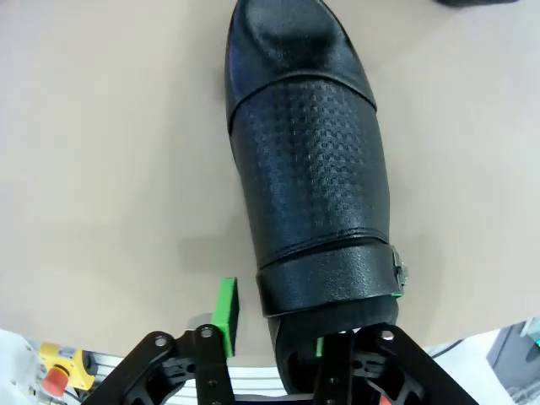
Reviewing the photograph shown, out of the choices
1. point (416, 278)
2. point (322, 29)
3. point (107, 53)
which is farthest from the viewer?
point (416, 278)

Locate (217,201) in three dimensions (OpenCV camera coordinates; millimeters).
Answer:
(-34, -5, 196)

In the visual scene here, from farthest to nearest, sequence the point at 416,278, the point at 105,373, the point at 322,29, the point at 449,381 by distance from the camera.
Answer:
1. the point at 105,373
2. the point at 416,278
3. the point at 322,29
4. the point at 449,381

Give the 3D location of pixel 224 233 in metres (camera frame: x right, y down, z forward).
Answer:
(-0.030, 0.016, 0.205)

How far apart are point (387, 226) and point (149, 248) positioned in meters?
0.156

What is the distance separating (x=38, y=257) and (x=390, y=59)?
0.993ft

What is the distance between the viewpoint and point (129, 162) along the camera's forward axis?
18.3cm

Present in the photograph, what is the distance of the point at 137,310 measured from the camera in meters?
0.221

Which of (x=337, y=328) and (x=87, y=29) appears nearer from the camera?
(x=337, y=328)

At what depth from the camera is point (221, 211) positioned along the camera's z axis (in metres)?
0.199

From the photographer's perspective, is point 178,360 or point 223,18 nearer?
point 178,360

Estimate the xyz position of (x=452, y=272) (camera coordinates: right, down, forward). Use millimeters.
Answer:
(162, 55, 235)

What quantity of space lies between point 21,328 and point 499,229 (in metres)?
0.478

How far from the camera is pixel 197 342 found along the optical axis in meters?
0.097

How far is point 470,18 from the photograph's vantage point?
0.532 feet

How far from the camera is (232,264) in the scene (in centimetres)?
21.3

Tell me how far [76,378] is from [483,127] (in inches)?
23.25

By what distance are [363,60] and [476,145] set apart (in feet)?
0.371

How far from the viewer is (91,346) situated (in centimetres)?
23.3

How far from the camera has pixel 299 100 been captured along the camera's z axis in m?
0.132

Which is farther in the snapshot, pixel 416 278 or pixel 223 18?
pixel 416 278

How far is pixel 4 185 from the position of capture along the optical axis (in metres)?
0.177

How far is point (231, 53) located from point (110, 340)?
24.8 centimetres
